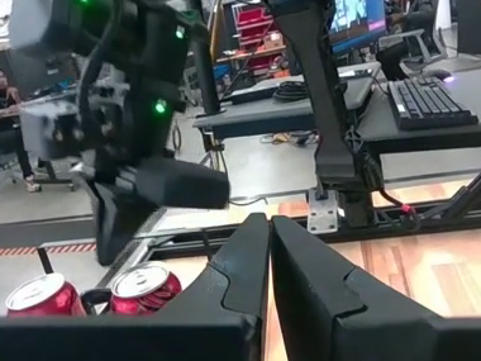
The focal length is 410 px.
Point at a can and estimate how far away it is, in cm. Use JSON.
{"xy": [46, 297], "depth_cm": 37.4}
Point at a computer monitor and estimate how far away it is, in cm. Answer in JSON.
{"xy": [361, 8], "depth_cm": 120.9}
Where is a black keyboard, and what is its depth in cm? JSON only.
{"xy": [425, 109], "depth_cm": 94.1}
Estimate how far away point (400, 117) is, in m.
0.922
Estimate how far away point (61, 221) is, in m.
3.394
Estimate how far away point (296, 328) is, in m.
0.078
